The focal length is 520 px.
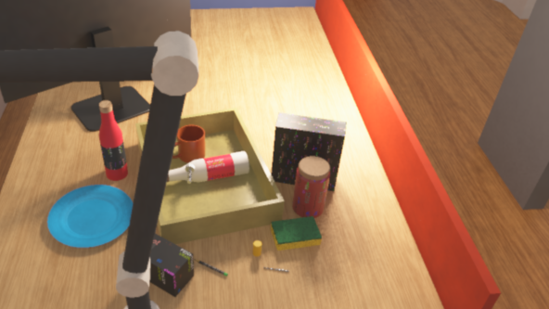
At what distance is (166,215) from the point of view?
128.8 cm

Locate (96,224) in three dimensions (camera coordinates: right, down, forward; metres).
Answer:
(-0.436, 0.171, 1.248)

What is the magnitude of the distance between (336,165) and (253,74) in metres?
0.613

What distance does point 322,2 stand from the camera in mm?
2144

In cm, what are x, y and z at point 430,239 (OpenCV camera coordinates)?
(35.0, 19.3, 122.4)

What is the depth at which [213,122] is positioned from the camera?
153.3cm

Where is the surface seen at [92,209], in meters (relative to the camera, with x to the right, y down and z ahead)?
(-0.461, 0.139, 1.283)

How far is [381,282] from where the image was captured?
119.2 centimetres

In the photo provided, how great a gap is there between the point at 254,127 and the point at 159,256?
1.995ft

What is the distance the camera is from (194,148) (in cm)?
141.3

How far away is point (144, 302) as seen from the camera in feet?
3.226

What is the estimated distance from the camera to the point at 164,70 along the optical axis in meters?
0.649

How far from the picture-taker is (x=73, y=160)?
1421mm

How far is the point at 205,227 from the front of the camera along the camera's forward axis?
1.224 meters
